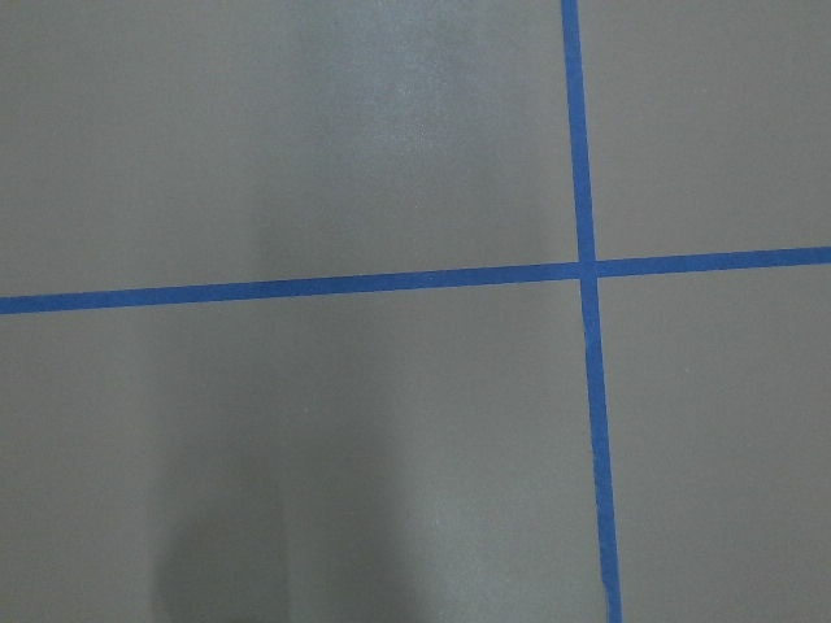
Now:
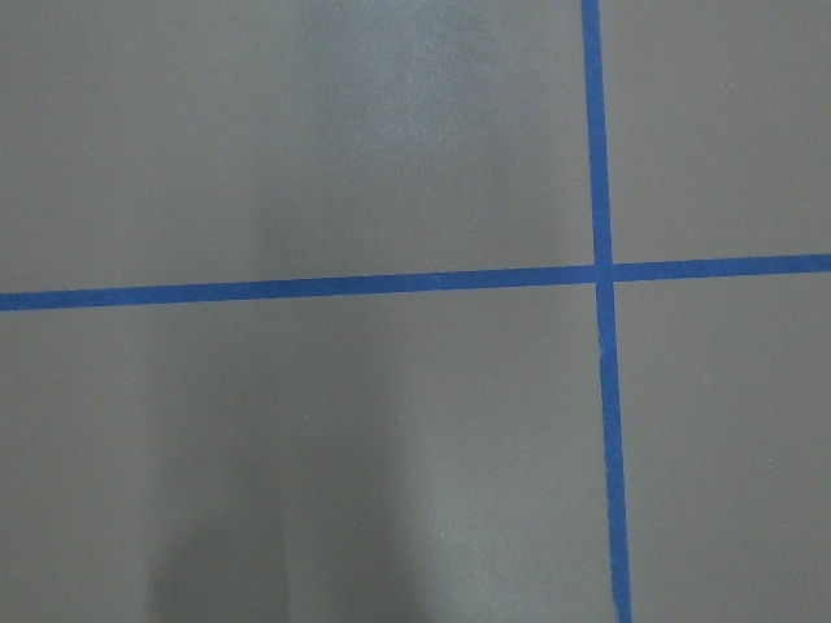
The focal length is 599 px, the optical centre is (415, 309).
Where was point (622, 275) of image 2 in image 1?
[605, 271]
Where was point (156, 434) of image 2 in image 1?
[161, 429]
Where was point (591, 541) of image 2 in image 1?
[580, 527]
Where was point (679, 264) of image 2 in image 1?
[659, 260]
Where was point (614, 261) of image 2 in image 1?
[597, 258]
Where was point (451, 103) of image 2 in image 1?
[440, 111]
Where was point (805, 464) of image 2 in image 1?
[783, 449]
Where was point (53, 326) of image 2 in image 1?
[62, 327]
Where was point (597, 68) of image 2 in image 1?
[578, 77]
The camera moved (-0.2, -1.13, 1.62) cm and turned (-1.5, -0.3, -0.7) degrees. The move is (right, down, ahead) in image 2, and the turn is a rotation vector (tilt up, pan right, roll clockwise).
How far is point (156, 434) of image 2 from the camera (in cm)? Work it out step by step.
Same point in image 1: (161, 429)
Lens distortion: small
Corrected for the turn = (161, 429) rotated by (1.5, 0.3, 0.7) degrees = (165, 409)
Shift in y = 409 - 434 = -25 px
Pixels from centre = 409 - 309 = 100 px
Depth = (focal length × move down - pixels from centre × move ahead) / shift = (599 × (-1.13) - 100 × 1.62) / (-25) = (-676.87 - 162) / (-25) = -838.87 / (-25) = 33.6 cm
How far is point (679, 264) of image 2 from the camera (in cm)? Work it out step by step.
Same point in image 1: (659, 260)
Lens distortion: small
Corrected for the turn = (659, 260) rotated by (1.5, 0.3, 0.7) degrees = (664, 247)
Shift in y = 247 - 264 = -17 px
Pixels from centre = 247 - 309 = -62 px
Depth = (focal length × move down - pixels from centre × move ahead) / shift = (599 × (-1.13) - (-62) × 1.62) / (-17) = (-676.87 - (-100.44)) / (-17) = -576.43 / (-17) = 33.9 cm
